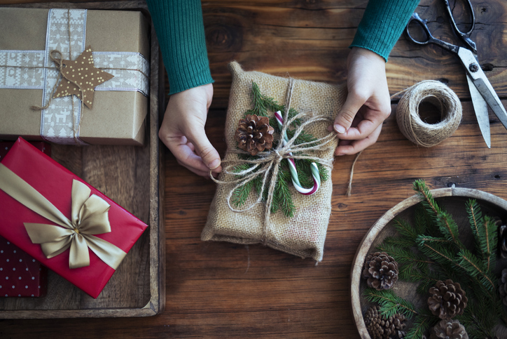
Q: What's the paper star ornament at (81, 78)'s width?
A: approximately 3.0 inches
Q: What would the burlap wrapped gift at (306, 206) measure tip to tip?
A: approximately 9.3 inches
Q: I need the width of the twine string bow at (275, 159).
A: approximately 6.9 inches
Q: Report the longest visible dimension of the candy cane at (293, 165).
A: approximately 4.7 inches
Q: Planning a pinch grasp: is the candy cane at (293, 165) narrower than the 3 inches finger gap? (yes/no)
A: yes
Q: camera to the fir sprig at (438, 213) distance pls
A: approximately 20.7 inches
